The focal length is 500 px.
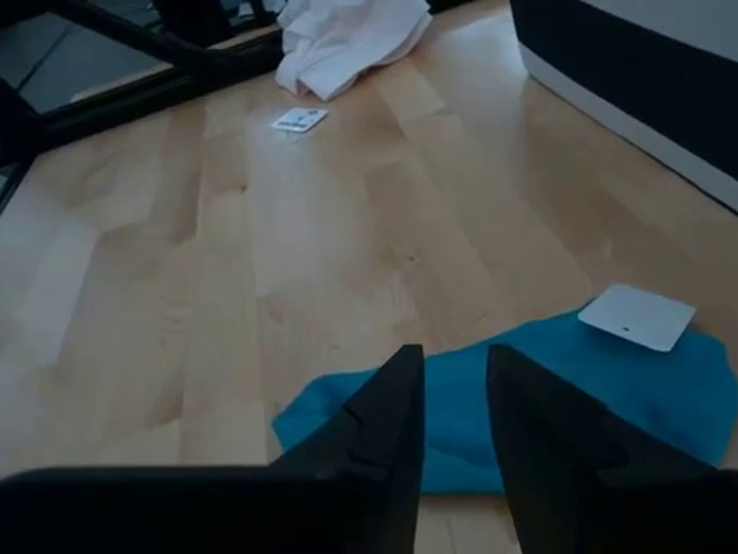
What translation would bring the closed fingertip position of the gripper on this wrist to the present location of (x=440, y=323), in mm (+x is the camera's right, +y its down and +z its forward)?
(18, 5, 147)

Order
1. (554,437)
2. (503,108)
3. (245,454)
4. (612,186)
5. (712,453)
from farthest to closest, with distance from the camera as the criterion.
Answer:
1. (503,108)
2. (612,186)
3. (245,454)
4. (712,453)
5. (554,437)

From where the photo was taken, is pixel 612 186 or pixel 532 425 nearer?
pixel 532 425

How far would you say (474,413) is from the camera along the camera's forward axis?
20.2 cm

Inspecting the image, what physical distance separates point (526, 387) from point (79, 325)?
341 millimetres

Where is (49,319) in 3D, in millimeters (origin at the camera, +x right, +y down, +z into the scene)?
(-219, 29, 357)

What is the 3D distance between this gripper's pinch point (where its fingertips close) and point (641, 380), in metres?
0.117

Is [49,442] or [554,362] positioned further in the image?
[49,442]

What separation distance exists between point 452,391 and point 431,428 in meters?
0.018

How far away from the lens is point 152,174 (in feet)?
1.573

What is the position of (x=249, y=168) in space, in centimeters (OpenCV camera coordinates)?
(-10.1, -9.3, 43.4)

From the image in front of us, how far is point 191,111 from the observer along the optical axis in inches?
22.55

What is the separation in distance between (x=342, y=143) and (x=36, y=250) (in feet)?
0.889

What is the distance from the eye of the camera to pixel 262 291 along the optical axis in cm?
31.3

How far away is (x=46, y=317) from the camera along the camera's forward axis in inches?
14.09

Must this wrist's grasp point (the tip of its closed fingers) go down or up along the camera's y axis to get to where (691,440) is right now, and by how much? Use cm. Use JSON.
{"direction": "down", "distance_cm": 4.1}

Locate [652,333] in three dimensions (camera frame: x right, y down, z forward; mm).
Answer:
(112, 22, 187)

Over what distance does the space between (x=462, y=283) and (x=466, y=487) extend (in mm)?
115

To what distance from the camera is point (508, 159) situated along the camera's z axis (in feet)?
1.117

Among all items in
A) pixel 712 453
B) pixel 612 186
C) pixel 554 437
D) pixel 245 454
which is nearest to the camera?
pixel 554 437

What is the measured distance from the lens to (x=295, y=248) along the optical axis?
336mm

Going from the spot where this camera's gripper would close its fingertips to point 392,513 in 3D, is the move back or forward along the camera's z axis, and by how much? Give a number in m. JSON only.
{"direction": "back", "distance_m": 0.047}

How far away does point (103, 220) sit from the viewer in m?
0.440

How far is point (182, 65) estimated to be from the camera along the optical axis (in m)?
0.580

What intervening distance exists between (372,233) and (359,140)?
0.128m

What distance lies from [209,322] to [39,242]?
236 mm

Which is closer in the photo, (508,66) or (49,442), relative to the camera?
(49,442)
